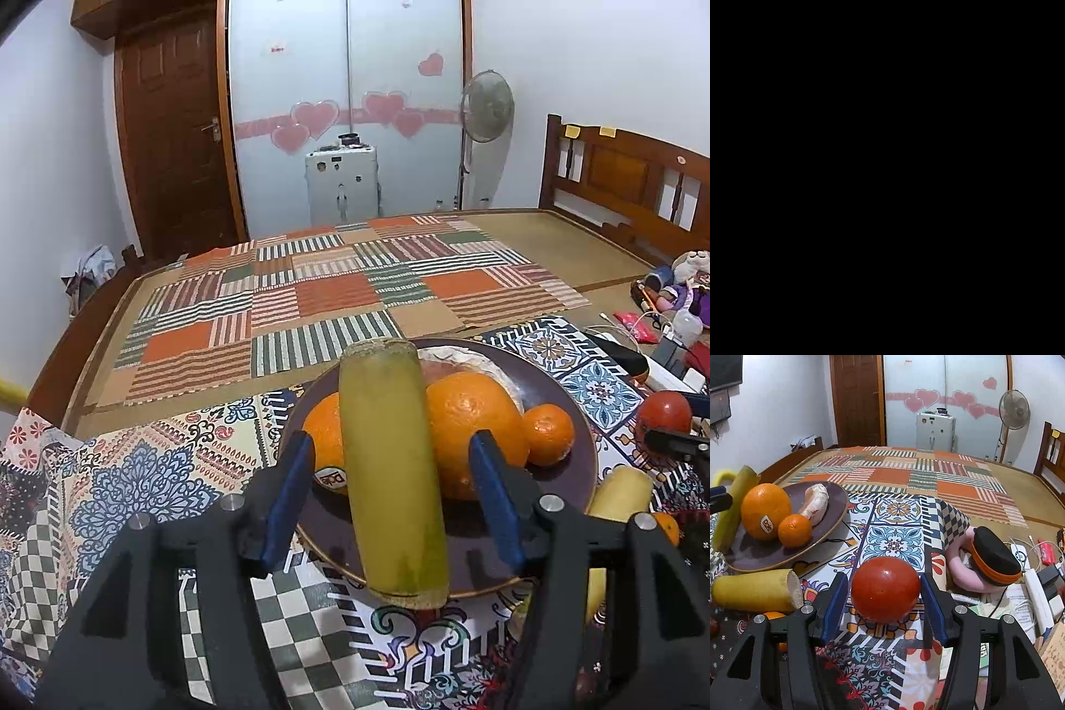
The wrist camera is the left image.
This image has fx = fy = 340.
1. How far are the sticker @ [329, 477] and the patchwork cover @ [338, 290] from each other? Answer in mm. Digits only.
672
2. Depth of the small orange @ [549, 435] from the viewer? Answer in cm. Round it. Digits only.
17
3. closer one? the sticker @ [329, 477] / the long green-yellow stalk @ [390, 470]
long green-yellow stalk
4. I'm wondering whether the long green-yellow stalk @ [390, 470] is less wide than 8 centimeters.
Yep.
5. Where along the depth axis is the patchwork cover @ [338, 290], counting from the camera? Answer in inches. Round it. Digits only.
31
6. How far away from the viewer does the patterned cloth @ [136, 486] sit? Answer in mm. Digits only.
182
